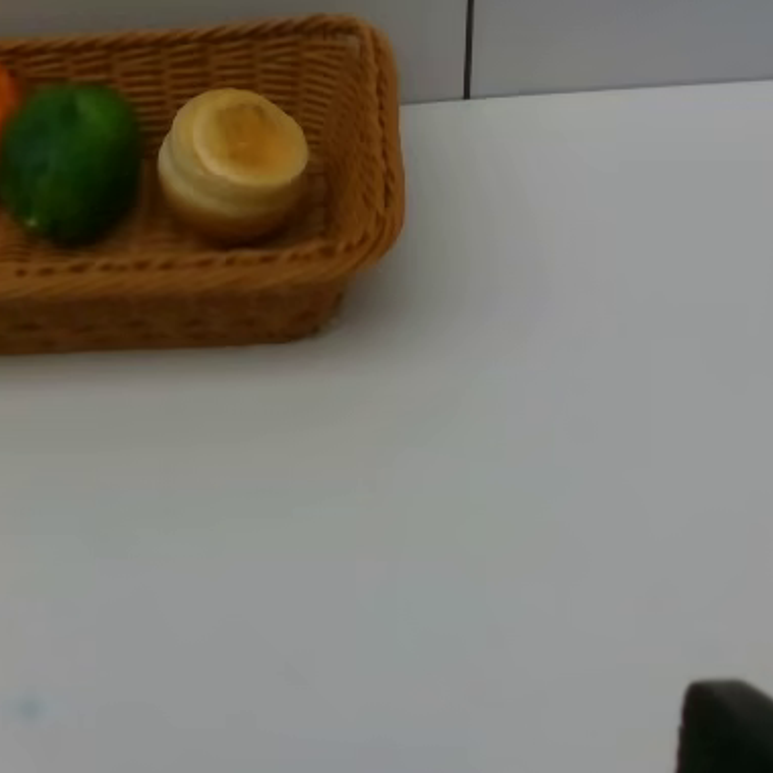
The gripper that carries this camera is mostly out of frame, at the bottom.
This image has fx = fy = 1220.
> Hey, is the tan basket seen at column 66, row 314 within 320 millimeters of your fingertips right now?
nope
